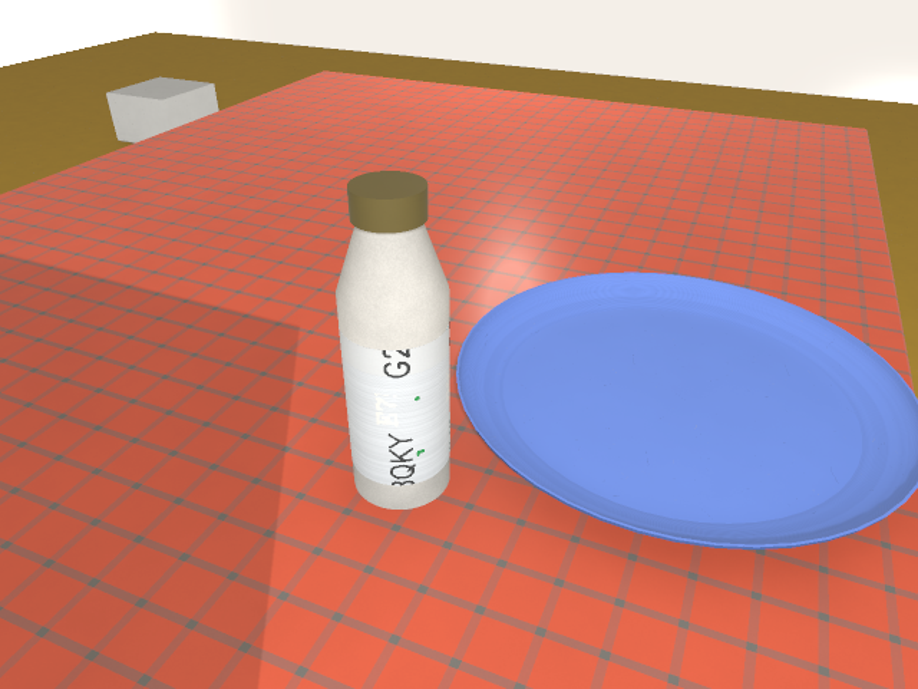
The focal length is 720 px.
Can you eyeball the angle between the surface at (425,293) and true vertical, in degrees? 19
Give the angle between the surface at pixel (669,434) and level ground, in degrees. 0
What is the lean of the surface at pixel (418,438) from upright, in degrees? 0
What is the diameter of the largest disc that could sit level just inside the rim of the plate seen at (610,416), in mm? 236
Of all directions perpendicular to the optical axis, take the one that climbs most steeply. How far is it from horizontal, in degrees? 57
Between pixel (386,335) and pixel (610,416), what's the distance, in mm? 153
